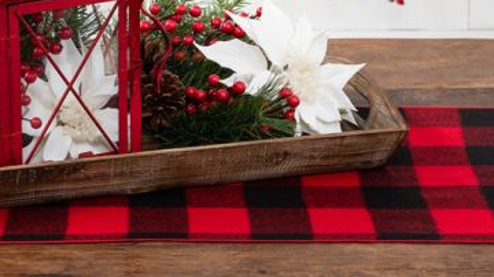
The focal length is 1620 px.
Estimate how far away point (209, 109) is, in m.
1.496
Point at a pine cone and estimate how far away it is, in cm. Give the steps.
Position in the image: (163, 99)
Edges: (154, 129), (173, 73)
Apparent span = sqrt((173 - 154)**2 + (129 - 73)**2) = 59 px
Actual span ~ 5.5 cm
Depth = focal length * actual span / apparent span = 1620 * 5.5 / 59 = 151.0 cm
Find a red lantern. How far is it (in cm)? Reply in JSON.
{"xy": [40, 0], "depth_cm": 137.3}
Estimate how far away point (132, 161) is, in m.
1.431
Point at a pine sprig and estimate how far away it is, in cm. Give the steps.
Position in the image: (231, 122)
Edges: (158, 136), (292, 122)
Apparent span = sqrt((292 - 158)**2 + (136 - 122)**2) = 135 px
Actual span ~ 12.5 cm
Depth = focal length * actual span / apparent span = 1620 * 12.5 / 135 = 150.0 cm
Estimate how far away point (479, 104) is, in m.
1.687
